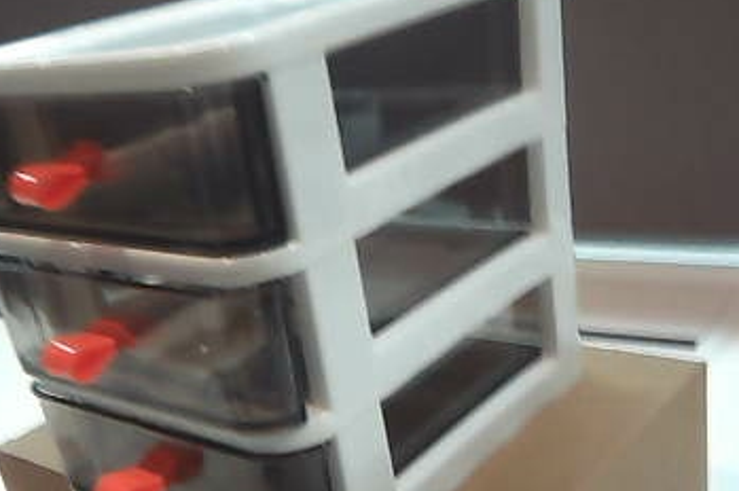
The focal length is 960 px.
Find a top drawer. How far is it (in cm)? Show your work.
Pixel: (132, 168)
Endpoints: (113, 95), (124, 241)
Size in pixels = sqrt((124 - 113)^2 + (241 - 95)^2) = 146 px
True size: about 4.0 cm
Depth = focal length * true size / size in pixels = 960 * 4.0 / 146 = 26.3 cm
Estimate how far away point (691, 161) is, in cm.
65.3
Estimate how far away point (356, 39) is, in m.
0.244
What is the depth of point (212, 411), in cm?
27.4
